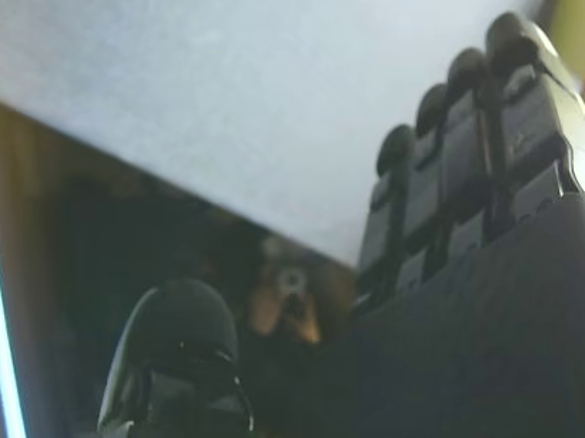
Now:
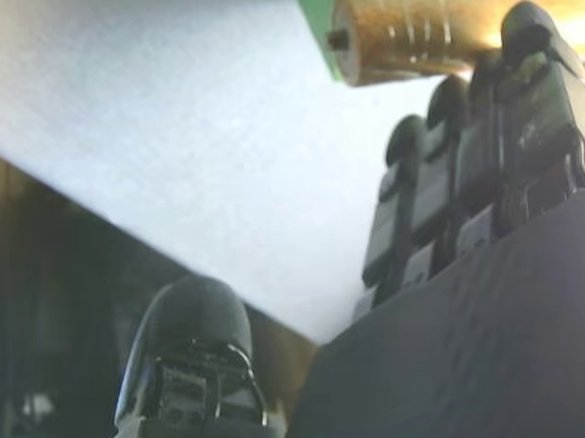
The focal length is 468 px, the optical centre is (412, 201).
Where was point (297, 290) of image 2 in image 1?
[321, 214]
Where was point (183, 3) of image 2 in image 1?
out of view
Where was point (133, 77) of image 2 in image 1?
[100, 1]
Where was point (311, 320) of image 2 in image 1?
[342, 246]
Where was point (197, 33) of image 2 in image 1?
out of view
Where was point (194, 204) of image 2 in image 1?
[196, 132]
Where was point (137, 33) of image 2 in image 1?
out of view
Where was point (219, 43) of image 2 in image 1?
out of view
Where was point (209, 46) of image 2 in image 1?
out of view
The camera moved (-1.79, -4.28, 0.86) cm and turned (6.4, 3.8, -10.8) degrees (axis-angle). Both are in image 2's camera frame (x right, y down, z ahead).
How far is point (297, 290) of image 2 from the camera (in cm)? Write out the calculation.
Same point in image 1: (321, 214)
Lens distortion: small
Without the rotation = (321, 214) rotated by (-6.4, -3.8, 10.8) degrees = (282, 246)
Shift in y = 246 - 290 = -44 px
Pixels from centre = 246 - 201 = 45 px
Depth = (focal length * move down - pixels from centre * move ahead) / shift = (468 * (-4.28) - 45 * 0.86) / (-44) = (-2003.04 - 38.7) / (-44) = -2041.74 / (-44) = 46.4 cm
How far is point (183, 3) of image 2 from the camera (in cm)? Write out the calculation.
Same point in image 1: out of view, so can't triangulate
Estimated depth ~ 20.7 cm
